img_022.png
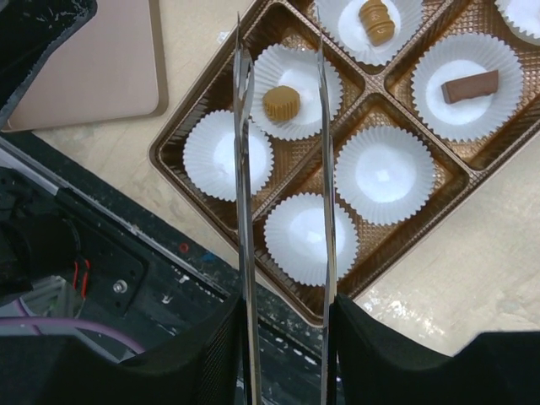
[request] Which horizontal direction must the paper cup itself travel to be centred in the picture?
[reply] left
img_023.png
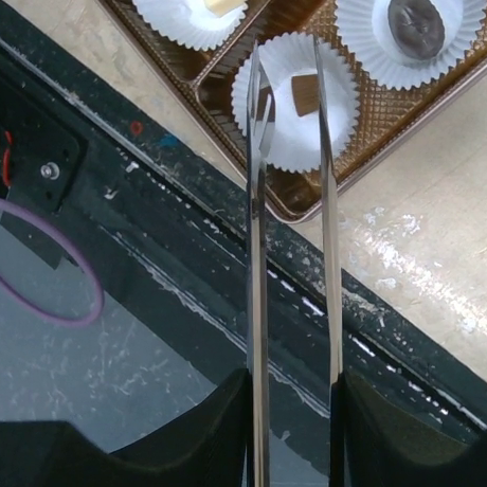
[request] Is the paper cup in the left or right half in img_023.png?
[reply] right
